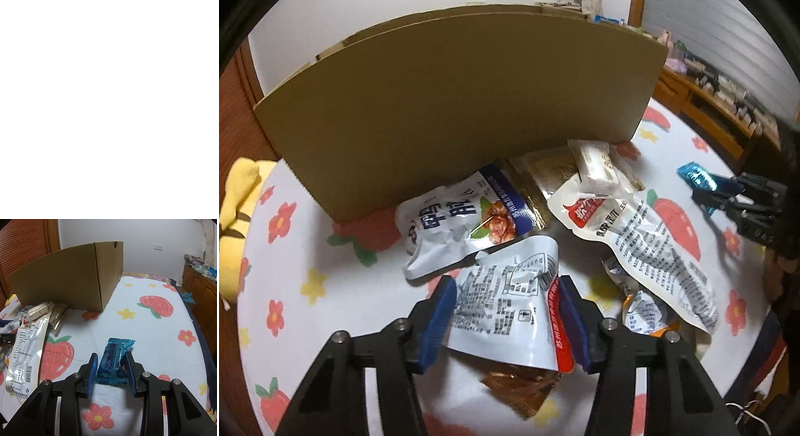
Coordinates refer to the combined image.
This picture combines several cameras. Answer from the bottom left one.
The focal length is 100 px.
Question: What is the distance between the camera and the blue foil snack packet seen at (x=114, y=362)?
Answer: The depth is 0.105 m.

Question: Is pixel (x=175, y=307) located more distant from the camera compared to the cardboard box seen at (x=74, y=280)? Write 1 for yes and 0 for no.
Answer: 1

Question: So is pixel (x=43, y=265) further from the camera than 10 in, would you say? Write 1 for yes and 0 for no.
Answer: 0

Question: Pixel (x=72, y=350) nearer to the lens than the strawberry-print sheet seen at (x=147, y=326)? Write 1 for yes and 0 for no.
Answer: 1

